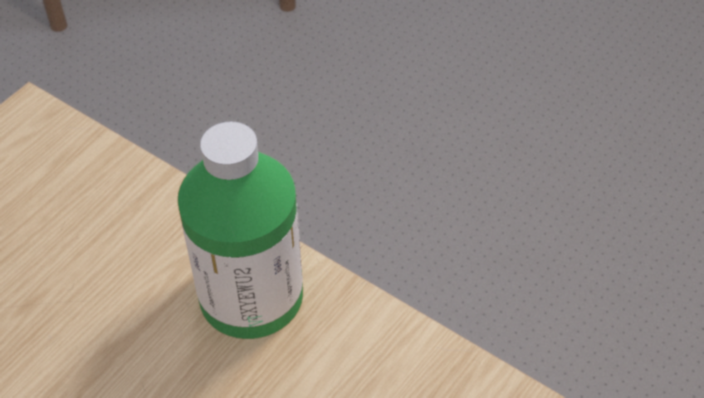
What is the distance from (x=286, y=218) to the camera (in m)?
0.61

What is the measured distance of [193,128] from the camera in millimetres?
1651

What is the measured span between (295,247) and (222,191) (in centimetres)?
7.2

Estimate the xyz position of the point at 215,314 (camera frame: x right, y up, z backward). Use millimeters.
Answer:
(-84, -71, -665)

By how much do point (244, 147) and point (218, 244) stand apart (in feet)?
0.19

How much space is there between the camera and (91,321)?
686 millimetres

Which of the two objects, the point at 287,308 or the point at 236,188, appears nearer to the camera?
the point at 236,188

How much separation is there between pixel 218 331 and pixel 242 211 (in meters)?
0.12

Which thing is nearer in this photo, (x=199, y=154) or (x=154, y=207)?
(x=154, y=207)

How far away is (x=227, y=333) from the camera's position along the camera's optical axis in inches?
26.63

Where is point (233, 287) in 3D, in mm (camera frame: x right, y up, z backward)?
(-69, -52, -632)

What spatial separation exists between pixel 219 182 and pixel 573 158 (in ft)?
3.59

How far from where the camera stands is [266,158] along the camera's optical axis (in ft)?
2.01

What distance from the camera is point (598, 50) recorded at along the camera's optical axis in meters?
1.75

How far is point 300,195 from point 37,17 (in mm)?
591

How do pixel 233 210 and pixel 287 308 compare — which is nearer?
pixel 233 210

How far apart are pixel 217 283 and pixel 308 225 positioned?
2.953 ft

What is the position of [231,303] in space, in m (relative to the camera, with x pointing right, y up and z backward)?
(-0.072, -0.062, -0.646)

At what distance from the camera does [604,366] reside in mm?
1387

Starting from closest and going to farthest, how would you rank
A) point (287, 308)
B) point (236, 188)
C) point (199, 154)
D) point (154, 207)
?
point (236, 188)
point (287, 308)
point (154, 207)
point (199, 154)

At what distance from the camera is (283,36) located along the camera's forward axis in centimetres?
177.5

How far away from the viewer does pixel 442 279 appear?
147.3 cm

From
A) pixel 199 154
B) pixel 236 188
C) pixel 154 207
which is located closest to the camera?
pixel 236 188
